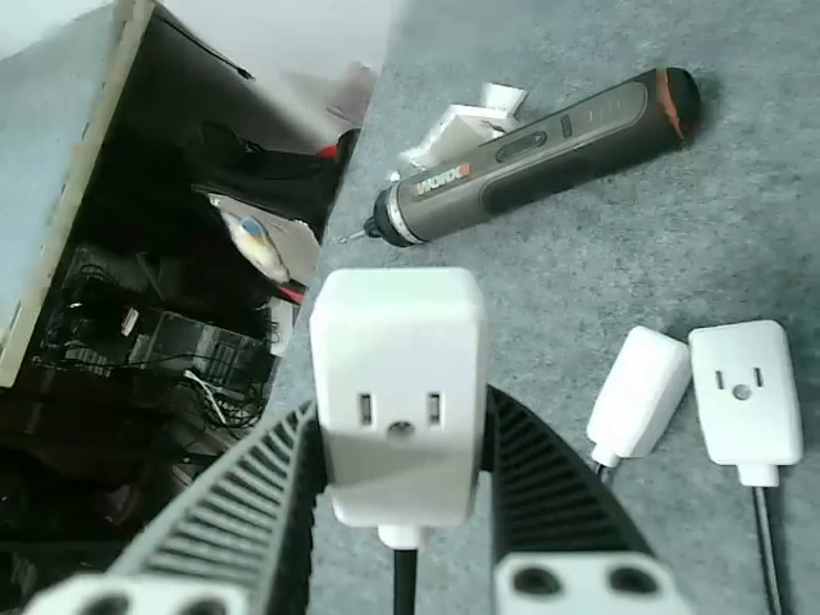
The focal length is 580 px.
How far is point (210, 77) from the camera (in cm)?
109.9
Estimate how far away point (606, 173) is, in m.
0.274
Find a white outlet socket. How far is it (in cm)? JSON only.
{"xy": [399, 386], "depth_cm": 10.3}
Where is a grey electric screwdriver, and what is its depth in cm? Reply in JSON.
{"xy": [540, 153], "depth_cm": 27.2}
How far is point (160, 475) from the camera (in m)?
1.596
